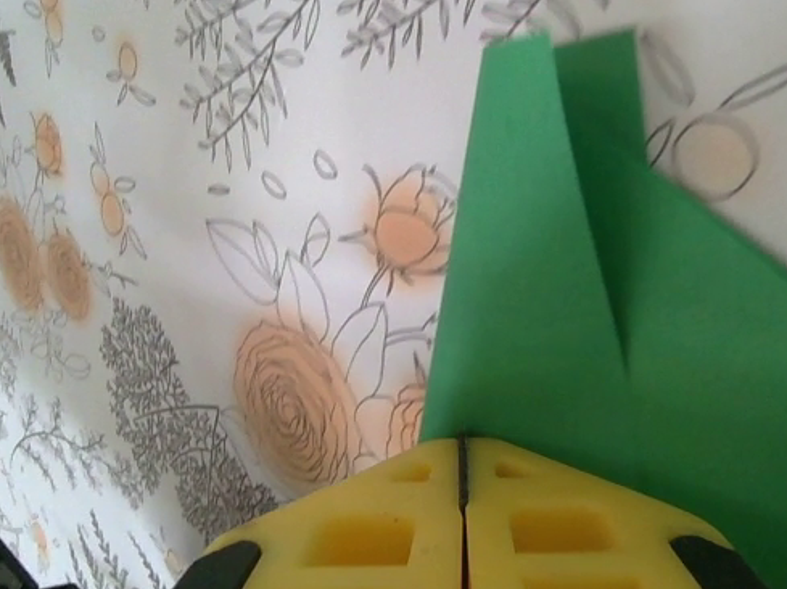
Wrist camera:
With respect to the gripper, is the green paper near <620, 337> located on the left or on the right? right
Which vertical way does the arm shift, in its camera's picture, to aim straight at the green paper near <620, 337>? up
